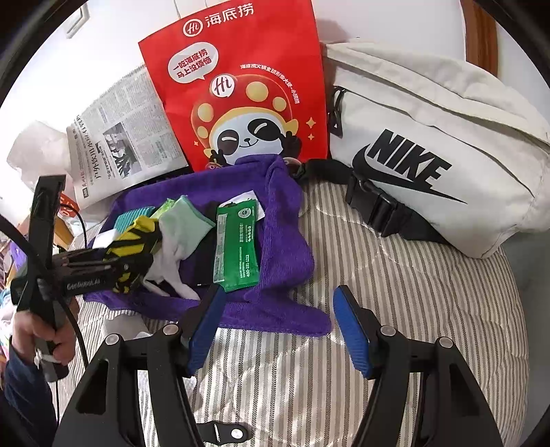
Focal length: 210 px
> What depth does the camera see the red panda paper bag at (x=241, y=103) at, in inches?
Roughly 9.2 in
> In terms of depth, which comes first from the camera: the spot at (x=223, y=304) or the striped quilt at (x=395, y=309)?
The spot at (x=223, y=304)
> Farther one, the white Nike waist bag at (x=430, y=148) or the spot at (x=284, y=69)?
The spot at (x=284, y=69)
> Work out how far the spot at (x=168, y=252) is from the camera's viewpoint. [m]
Roughly 0.223 m
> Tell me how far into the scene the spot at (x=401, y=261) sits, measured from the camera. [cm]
Roughly 20.0 cm
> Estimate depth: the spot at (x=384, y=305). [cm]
Roughly 17.7 cm
